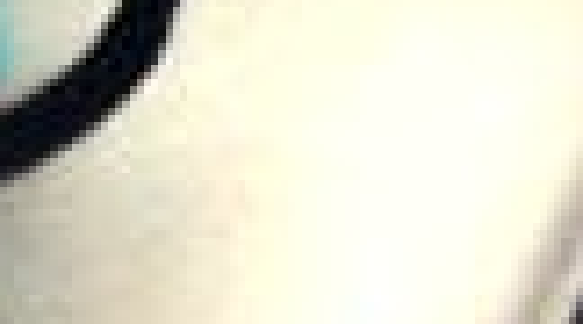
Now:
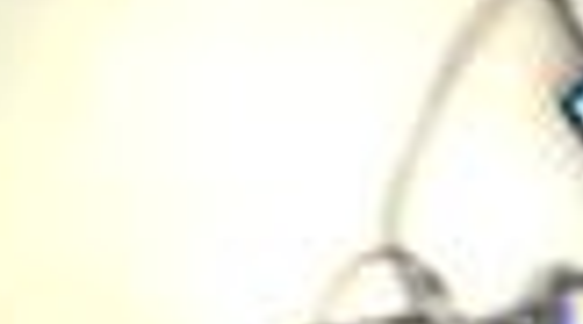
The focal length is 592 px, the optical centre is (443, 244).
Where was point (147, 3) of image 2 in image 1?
out of view
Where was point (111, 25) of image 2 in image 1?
out of view
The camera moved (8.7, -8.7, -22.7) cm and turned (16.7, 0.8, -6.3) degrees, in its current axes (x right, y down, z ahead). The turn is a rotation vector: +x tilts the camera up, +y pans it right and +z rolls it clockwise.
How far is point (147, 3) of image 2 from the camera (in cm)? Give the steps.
Same point in image 1: out of view, so can't triangulate
Estimated depth ≈ 28.5 cm
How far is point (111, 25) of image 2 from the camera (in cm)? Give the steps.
Same point in image 1: out of view, so can't triangulate
Estimated depth ≈ 27.5 cm
